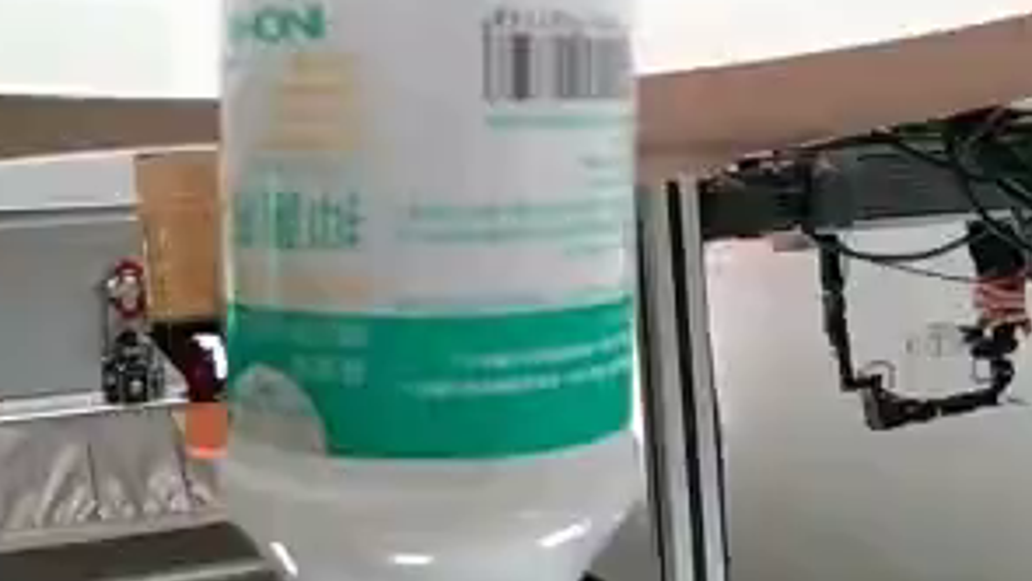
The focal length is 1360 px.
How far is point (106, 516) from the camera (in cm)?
95.2
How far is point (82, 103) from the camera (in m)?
0.310
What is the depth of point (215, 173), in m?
0.390
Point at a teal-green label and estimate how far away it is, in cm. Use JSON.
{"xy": [362, 386], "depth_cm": 12.8}
